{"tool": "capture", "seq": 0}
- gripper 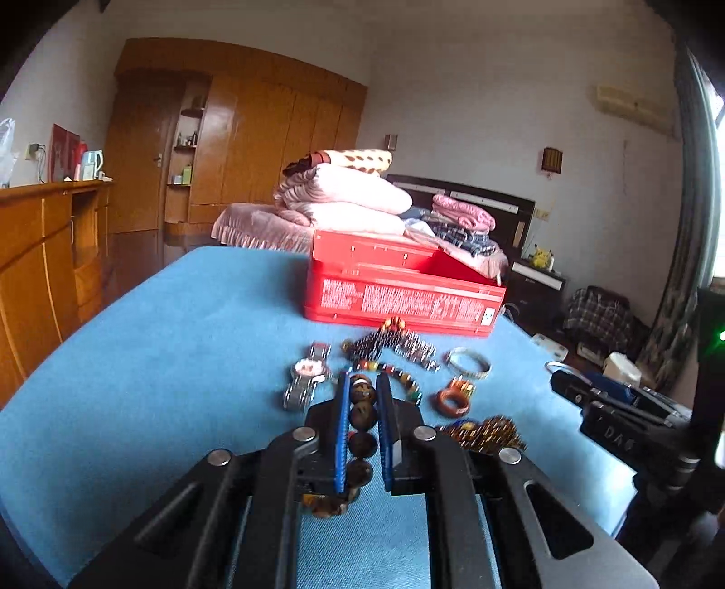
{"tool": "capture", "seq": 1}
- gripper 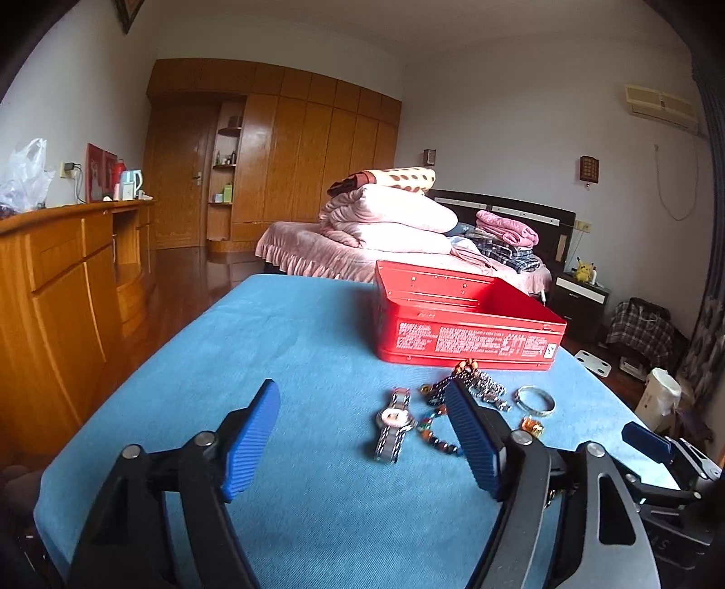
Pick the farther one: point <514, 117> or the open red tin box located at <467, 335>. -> point <514, 117>
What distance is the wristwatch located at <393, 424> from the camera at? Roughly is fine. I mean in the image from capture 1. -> 20 cm
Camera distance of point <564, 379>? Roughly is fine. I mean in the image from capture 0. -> 16 cm
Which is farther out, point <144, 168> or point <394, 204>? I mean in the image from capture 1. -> point <144, 168>
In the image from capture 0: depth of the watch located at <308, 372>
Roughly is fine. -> 20 cm
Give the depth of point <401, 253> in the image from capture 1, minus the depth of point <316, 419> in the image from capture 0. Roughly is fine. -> 126 cm
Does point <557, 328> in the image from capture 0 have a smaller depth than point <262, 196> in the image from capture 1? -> yes
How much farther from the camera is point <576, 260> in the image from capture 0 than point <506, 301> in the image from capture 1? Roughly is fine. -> 144 cm
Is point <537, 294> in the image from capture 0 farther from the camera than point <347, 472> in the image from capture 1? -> yes
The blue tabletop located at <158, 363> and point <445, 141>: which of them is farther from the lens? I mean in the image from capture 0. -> point <445, 141>
